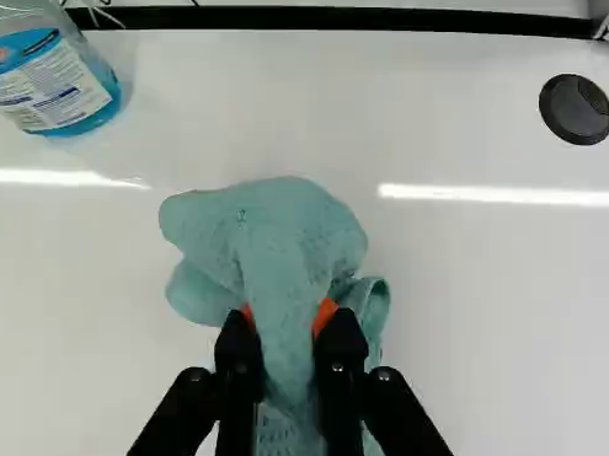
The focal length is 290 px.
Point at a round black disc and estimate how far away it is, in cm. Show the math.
Pixel: (576, 110)
Edge pixels: (548, 81), (604, 138)
Size in pixels = √((604 - 548)² + (138 - 81)²) = 80 px
True size ≈ 9.0 cm
Distance = focal length · true size / size in pixels = 290 · 9.0 / 80 = 32.6 cm
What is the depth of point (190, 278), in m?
0.170
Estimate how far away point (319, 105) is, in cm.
32.8
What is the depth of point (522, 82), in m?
0.332
